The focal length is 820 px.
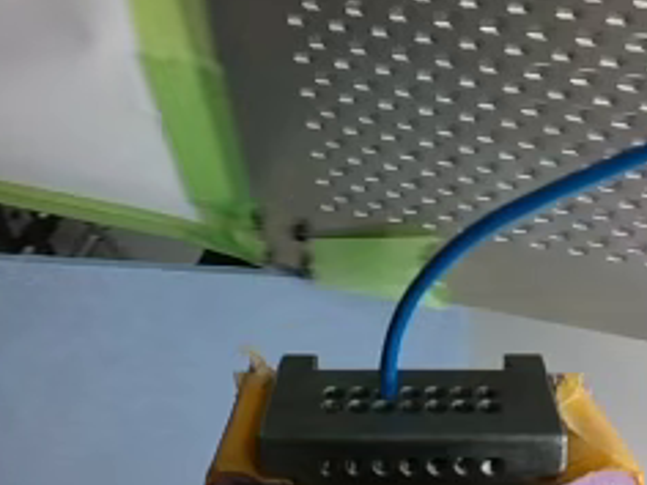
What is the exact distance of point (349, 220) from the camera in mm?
476

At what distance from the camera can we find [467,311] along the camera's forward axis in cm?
51.8

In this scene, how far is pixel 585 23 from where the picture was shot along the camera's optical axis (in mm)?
335

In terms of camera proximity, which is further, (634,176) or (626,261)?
(626,261)

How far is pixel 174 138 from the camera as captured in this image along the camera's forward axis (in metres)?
0.472

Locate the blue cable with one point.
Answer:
(634, 152)

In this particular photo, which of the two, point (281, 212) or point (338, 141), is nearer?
point (338, 141)

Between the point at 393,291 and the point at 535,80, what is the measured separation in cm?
17.0

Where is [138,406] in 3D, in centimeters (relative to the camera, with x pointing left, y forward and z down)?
(14.1, 64.4, 12.7)

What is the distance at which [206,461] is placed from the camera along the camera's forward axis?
68.5 cm

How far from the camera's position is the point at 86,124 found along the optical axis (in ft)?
1.607

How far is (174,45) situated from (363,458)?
1.132 ft

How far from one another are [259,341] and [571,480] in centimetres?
47.3

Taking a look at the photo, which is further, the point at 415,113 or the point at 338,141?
the point at 338,141

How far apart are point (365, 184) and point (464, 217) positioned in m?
0.056

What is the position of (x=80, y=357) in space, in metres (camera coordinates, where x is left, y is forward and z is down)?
(0.175, 0.613, 0.084)

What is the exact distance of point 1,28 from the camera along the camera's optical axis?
0.457 metres

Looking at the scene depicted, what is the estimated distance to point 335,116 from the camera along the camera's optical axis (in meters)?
0.420
